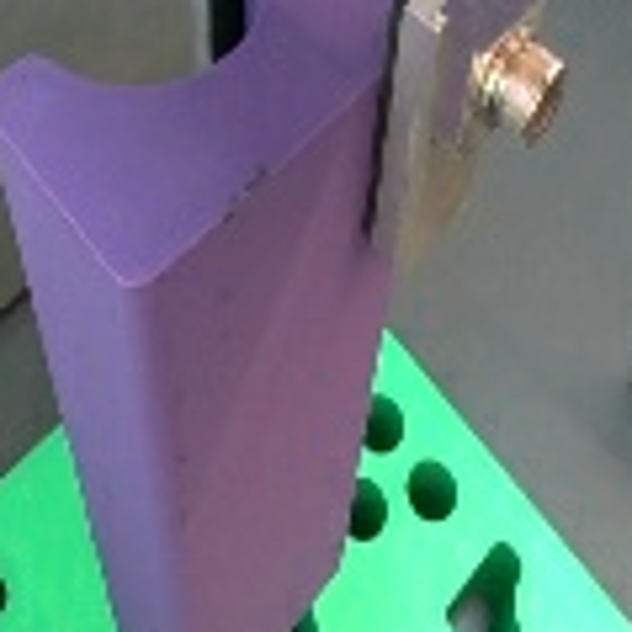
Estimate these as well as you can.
> depth of the point at (151, 188)
Use meters. Format: JSON
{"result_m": 0.112}
> Need to know the nearer one: the point at (517, 7) or the point at (167, 592). Format: JSON
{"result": "point at (517, 7)"}
> For this image, determine the depth of the point at (268, 98). Use meters. Format: JSON
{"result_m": 0.123}
> camera to the point at (549, 608) distance pls
Use meters. Format: JSON
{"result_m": 0.345}
> Which is the closer of the two, the point at (2, 82) or the point at (496, 624)? Format: JSON
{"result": "point at (2, 82)"}
